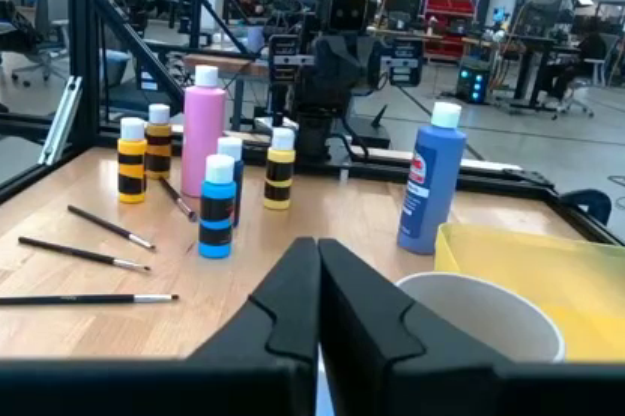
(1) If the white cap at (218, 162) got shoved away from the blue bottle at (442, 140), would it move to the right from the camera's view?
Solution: no
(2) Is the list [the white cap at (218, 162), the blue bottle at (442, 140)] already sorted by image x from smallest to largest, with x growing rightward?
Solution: yes
